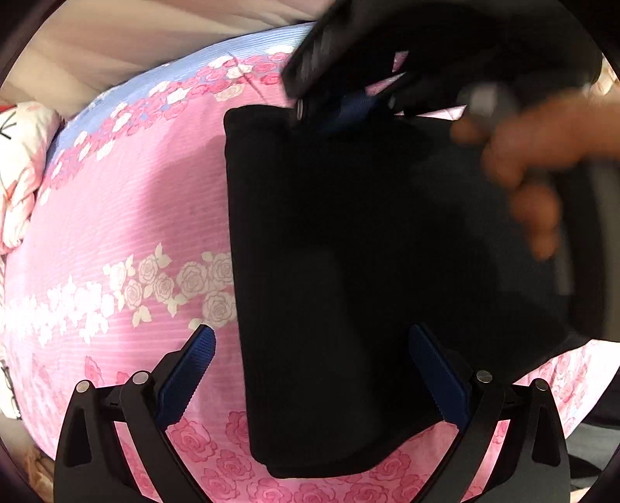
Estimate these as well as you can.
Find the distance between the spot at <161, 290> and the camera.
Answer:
161 mm
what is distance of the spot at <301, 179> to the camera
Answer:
159 mm
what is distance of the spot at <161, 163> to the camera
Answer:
199 mm
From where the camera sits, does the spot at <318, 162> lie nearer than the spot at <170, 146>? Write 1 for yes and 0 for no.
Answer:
1
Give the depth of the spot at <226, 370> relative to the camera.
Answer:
143 mm
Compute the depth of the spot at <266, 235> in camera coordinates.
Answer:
150 mm
